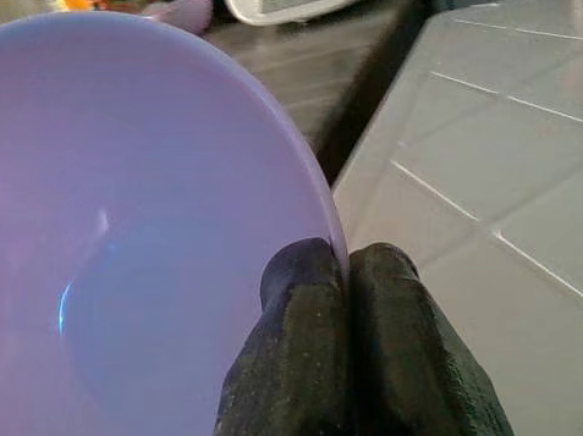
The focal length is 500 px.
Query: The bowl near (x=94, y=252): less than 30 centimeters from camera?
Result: yes
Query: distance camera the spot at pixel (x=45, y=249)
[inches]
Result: About 5.9 inches.
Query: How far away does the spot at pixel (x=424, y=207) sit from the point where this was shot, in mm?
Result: It's 283 millimeters away.
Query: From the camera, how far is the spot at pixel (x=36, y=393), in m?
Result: About 0.146 meters from the camera.
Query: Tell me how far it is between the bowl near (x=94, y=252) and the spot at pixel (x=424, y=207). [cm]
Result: Estimated: 19.0 centimeters.
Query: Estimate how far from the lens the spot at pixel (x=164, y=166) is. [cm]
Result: Estimated at 13.8 centimeters.
